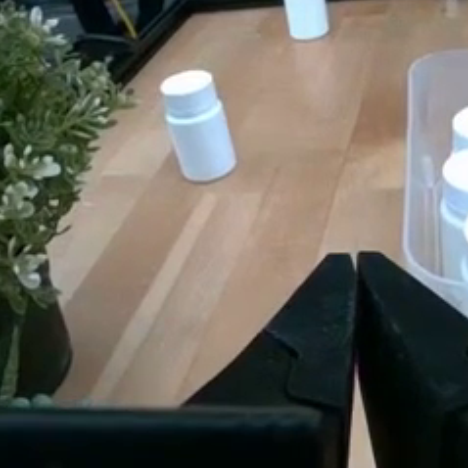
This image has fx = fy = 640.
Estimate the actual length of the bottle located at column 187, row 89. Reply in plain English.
close to 79 mm
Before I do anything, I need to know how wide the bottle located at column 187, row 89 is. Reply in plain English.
Around 39 mm, I'd say.
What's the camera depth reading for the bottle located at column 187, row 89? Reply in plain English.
Depth: 431 mm.
